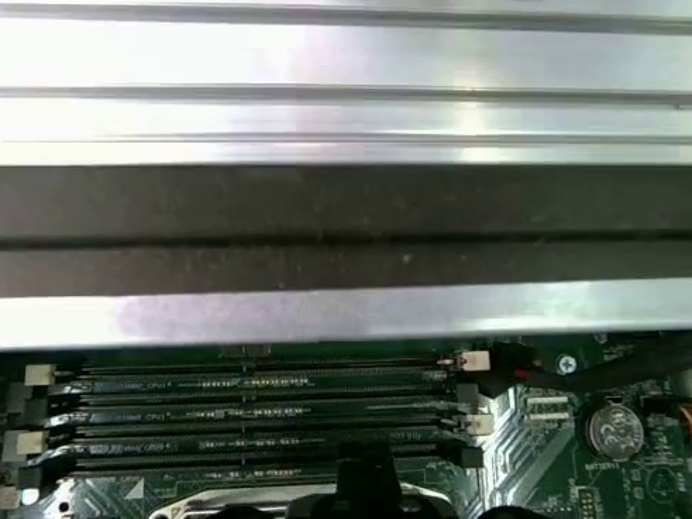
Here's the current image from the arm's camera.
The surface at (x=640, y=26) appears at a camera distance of 26.8 cm.
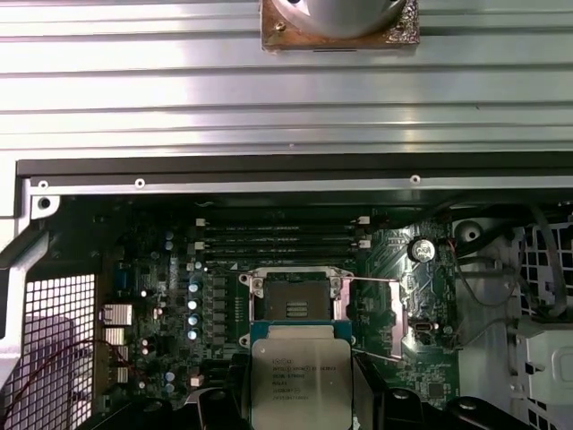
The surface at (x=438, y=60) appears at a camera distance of 35.4 cm.
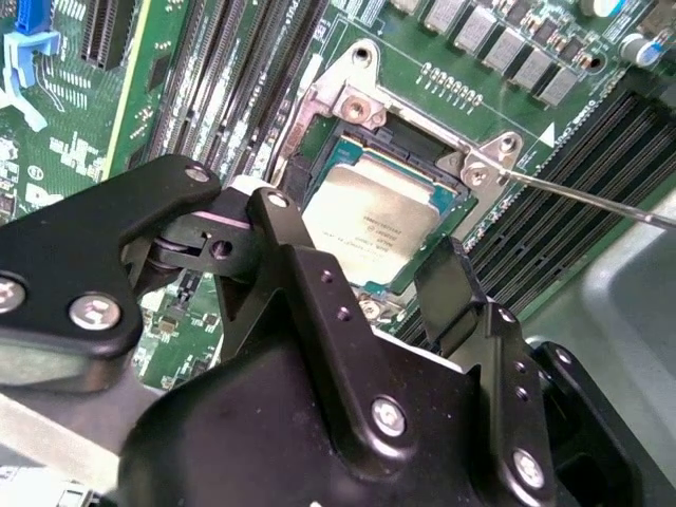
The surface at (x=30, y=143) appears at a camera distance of 14.0 cm.
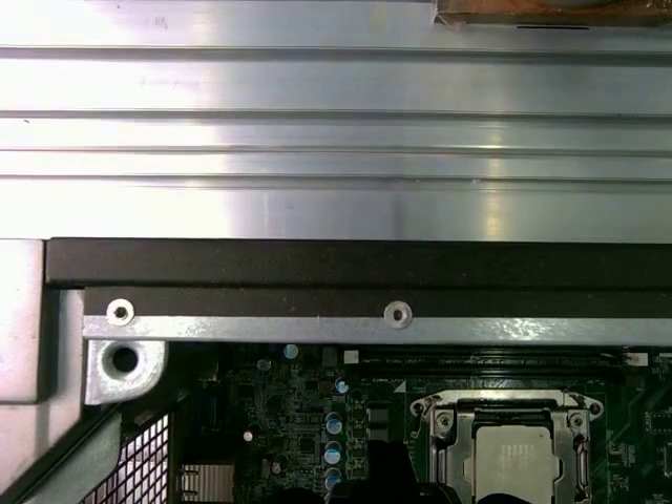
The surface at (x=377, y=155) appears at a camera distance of 25.8 cm.
